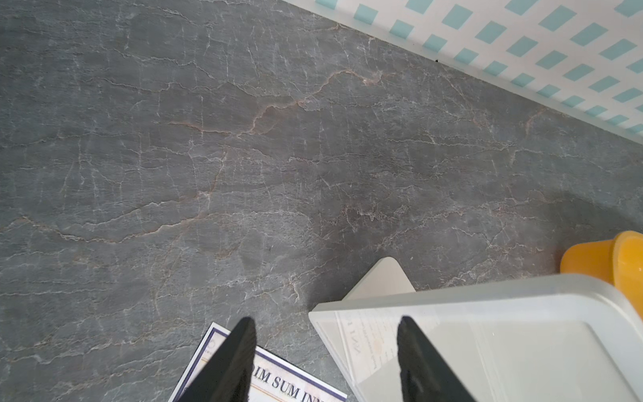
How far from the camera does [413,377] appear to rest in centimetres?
8.2

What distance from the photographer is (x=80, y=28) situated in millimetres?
252

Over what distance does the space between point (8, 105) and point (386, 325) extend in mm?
346

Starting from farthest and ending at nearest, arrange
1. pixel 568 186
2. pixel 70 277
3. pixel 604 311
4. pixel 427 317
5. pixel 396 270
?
pixel 568 186 → pixel 396 270 → pixel 70 277 → pixel 427 317 → pixel 604 311

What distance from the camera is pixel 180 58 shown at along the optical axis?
27.5cm

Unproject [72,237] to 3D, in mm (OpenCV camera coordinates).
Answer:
(-204, 27, 223)

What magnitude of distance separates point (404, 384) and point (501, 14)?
1.481 ft

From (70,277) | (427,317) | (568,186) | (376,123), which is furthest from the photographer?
(568,186)

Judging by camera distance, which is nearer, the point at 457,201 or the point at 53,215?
the point at 53,215

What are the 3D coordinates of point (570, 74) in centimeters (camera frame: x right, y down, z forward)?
(41.4, -19.7, 42.7)

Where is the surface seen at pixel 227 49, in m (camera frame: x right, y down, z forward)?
(-0.106, -0.161, 0.291)

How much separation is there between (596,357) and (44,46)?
42.5 cm

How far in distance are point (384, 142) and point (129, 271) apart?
28.8 centimetres

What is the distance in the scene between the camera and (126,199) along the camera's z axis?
0.783 feet

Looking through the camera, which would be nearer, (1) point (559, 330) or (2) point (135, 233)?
(1) point (559, 330)

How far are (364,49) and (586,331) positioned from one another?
34.7cm

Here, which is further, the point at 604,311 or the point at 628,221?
the point at 628,221

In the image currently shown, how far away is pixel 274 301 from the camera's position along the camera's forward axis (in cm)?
25.9

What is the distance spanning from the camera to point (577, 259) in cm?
34.8

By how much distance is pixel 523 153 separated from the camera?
1.303 feet

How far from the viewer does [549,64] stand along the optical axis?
413 millimetres

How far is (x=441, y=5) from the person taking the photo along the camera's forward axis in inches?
13.74

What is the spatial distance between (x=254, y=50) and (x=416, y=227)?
0.272 metres
